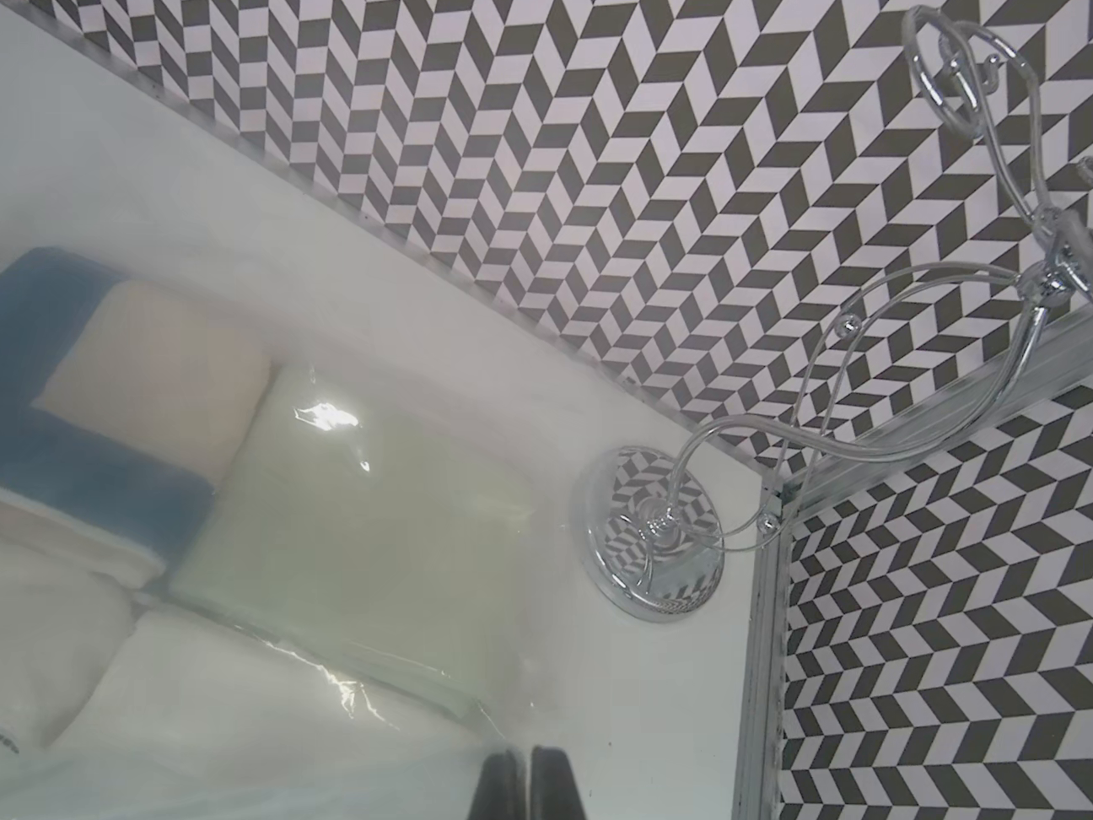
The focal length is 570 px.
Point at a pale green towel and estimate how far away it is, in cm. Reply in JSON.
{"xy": [358, 550], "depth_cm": 39.5}
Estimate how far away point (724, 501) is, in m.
0.587
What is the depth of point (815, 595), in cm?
53.6
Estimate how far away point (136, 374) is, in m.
0.381
